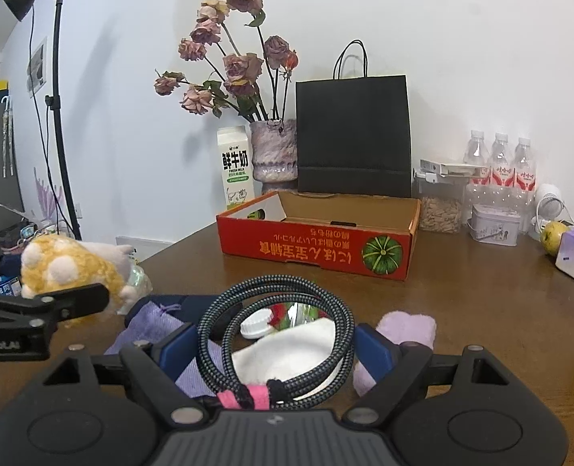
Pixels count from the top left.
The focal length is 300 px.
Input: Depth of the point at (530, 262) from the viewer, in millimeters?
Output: Roughly 418 mm from the viewpoint.
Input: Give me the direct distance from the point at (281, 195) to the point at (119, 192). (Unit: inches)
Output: The distance is about 34 in.
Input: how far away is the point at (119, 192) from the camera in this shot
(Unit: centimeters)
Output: Close to 116 cm.
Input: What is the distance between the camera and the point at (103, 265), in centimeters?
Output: I'd say 18 cm.
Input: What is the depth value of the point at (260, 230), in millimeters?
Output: Looks like 481 mm.
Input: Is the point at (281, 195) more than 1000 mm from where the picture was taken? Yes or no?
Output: no
